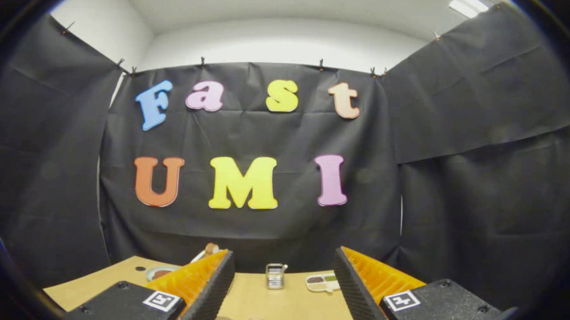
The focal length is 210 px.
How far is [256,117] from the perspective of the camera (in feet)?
3.809

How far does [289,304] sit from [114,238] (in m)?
1.149

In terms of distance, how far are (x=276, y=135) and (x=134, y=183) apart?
918mm

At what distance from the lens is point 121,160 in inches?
40.31

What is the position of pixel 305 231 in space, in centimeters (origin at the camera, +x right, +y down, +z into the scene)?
(10.3, 40.6, 97.6)

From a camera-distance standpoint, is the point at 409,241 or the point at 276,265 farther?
the point at 409,241

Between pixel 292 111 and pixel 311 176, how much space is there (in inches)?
17.88

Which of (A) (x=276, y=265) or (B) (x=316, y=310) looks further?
(A) (x=276, y=265)

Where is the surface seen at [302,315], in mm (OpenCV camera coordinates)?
(54, 543, 457)

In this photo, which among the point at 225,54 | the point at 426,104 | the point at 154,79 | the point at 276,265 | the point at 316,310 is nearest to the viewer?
the point at 316,310

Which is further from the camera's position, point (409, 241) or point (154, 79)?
point (154, 79)

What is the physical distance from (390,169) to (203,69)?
4.717 ft

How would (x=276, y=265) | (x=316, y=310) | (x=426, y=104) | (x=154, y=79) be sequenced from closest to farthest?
(x=316, y=310) < (x=276, y=265) < (x=426, y=104) < (x=154, y=79)

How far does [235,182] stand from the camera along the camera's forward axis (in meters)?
1.039

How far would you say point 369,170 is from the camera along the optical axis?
1098 mm

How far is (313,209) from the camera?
1004 millimetres

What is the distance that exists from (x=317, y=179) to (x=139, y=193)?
1.024 m

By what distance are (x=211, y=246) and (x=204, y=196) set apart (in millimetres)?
377

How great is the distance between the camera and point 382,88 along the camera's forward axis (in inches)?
49.61

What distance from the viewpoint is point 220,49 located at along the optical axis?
4.827 ft

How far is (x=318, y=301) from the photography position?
0.536m

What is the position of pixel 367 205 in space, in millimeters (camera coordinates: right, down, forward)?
(445, 277, 1039)

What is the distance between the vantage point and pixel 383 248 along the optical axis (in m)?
0.964
